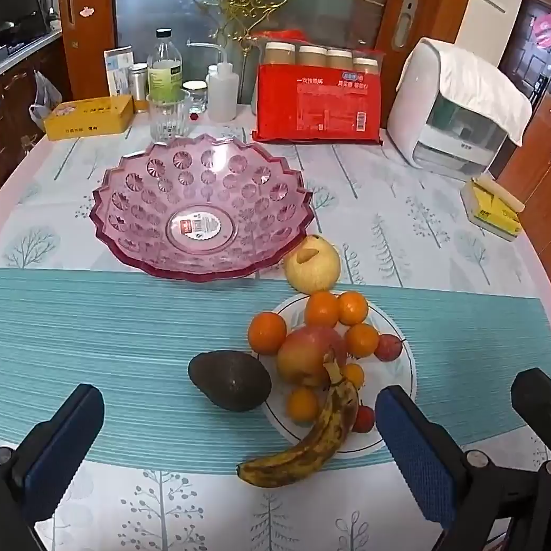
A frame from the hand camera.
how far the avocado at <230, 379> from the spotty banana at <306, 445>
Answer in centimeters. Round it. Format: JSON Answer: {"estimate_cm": 10}
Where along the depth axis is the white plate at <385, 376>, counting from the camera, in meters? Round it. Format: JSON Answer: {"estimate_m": 0.35}
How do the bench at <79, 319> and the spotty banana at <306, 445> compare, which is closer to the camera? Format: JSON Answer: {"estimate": "spotty banana"}
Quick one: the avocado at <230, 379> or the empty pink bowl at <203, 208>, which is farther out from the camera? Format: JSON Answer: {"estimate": "empty pink bowl"}
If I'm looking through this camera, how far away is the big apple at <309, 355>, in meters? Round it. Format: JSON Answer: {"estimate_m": 0.29}
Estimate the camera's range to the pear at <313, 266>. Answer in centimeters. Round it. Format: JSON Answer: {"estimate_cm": 36}
